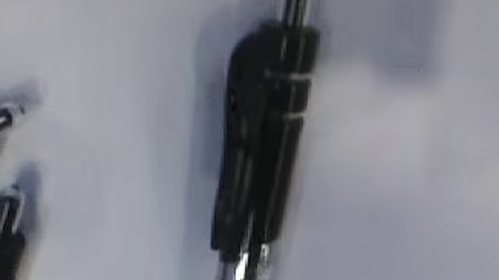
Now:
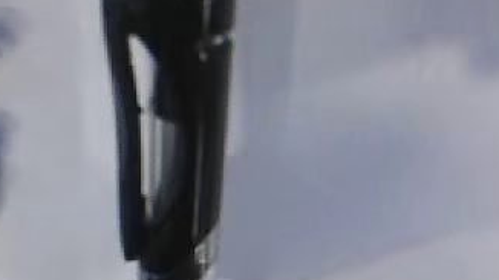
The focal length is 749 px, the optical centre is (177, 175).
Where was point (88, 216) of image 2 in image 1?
[110, 239]
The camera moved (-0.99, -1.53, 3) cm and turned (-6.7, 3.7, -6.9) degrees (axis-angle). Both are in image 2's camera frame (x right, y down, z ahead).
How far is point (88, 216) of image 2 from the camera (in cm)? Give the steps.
Same point in image 1: (110, 239)
Lens distortion: small
Without the rotation = (110, 239) rotated by (6.7, -3.7, 6.9) degrees = (59, 140)
Disparity in y = 140 - 216 = -76 px
Pixels from centre = 140 - 175 = -35 px
Depth = (focal length · move down - pixels from centre · move ahead) / disparity = (749 · (-1.53) - (-35) · 3) / (-76) = (-1145.97 - (-105)) / (-76) = -1040.97 / (-76) = 13.7 cm
